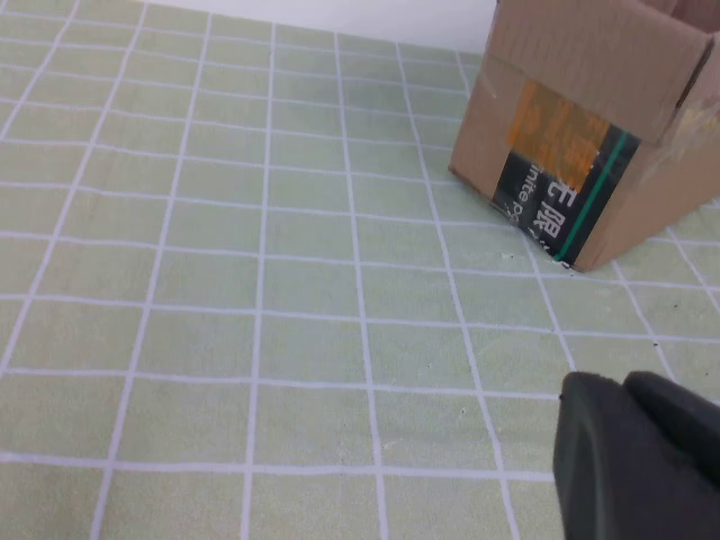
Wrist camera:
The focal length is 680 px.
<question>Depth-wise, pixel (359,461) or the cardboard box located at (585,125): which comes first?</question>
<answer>Looks like pixel (359,461).</answer>
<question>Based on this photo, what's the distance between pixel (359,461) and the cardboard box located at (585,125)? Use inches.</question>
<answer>Looks like 9.2 inches.</answer>
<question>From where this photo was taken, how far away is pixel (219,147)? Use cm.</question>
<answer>Roughly 49.1 centimeters from the viewpoint.</answer>
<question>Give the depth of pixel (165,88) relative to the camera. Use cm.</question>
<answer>54.6 centimeters or so.</answer>
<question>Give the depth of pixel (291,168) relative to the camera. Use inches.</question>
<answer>That's 19.1 inches.</answer>
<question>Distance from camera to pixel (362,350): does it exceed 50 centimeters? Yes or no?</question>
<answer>No</answer>
